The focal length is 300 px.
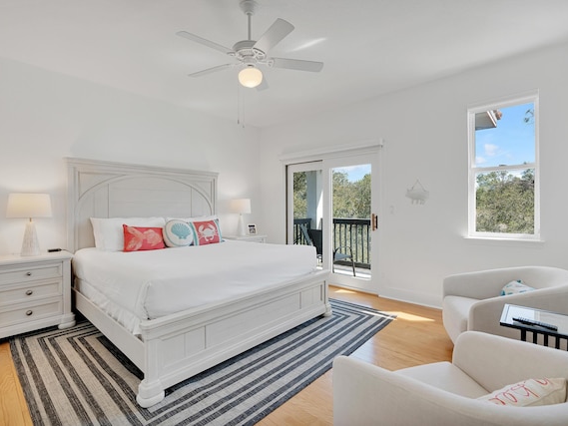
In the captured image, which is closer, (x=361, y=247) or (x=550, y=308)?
(x=550, y=308)

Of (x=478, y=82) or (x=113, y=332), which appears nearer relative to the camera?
(x=113, y=332)

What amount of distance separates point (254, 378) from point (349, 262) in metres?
2.78

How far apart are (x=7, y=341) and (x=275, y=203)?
3913mm

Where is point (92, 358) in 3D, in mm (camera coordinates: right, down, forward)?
(-1518, 1151, 2284)

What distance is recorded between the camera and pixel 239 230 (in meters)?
4.96

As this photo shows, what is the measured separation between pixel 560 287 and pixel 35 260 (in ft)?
13.6

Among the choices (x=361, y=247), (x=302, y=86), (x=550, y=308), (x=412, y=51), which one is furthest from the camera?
(x=361, y=247)

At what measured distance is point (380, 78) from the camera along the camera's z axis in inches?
139

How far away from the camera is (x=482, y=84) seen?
334cm

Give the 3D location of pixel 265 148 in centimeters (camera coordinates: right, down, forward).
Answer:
(-36, -121, 554)

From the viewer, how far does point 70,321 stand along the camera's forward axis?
9.47ft

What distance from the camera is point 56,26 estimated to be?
2371mm

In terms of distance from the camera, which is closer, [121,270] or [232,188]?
[121,270]

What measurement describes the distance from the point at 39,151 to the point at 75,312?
1788mm

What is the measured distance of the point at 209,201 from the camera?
182 inches

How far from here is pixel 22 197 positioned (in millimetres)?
2719

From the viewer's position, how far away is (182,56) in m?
2.89

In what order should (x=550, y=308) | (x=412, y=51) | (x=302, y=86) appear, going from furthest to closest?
(x=302, y=86)
(x=412, y=51)
(x=550, y=308)

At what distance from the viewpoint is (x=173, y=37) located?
8.41 feet

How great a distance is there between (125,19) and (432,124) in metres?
3.36

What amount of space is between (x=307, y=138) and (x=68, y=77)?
329cm

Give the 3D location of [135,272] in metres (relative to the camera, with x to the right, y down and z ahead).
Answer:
(-1.04, 0.42, 2.02)
